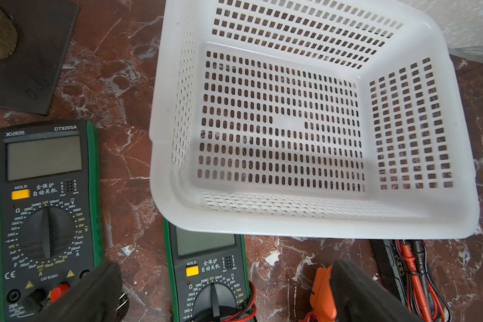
Question: Taking x to grow rightward, would the offset dx = x_object - x_centre for the green-edged black multimeter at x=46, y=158 be negative or positive?
Answer: negative

Question: Should a hand pushing the green-edged black multimeter toward the gripper rest on its left side, camera's view?
Answer: yes

